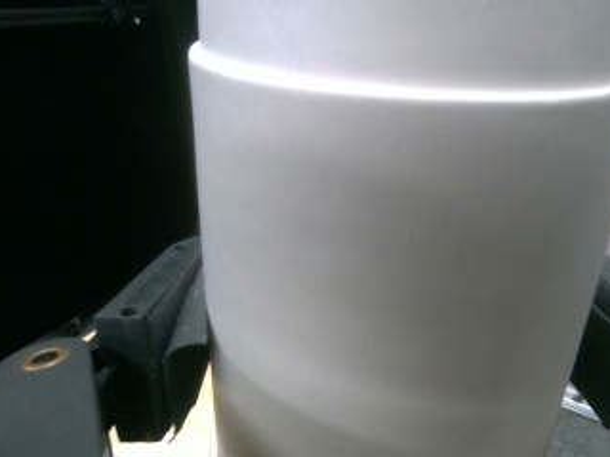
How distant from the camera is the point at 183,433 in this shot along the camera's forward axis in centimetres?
49.8

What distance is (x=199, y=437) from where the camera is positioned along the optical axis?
0.490m

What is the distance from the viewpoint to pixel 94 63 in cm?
118.3

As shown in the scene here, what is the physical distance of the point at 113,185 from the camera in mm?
1268

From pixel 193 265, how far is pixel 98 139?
4.223ft

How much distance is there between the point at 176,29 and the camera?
1.290m

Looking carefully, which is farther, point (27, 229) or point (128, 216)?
point (128, 216)

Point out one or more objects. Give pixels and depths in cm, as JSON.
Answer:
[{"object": "cup wall", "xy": [410, 237], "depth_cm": 4.6}]

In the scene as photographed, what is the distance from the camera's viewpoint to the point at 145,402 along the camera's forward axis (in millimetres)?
69

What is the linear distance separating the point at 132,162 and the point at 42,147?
0.269 m

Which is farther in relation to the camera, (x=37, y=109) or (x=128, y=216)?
(x=128, y=216)

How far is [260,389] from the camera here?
0.208 feet

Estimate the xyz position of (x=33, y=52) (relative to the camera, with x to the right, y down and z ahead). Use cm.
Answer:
(-65.6, -42.8, 105.2)

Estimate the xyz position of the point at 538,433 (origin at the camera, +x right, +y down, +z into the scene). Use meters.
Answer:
(0.039, 0.034, 0.065)

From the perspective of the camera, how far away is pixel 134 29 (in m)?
1.277

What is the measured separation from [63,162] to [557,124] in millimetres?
1283

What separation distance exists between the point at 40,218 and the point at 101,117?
0.334m

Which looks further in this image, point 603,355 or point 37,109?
point 37,109
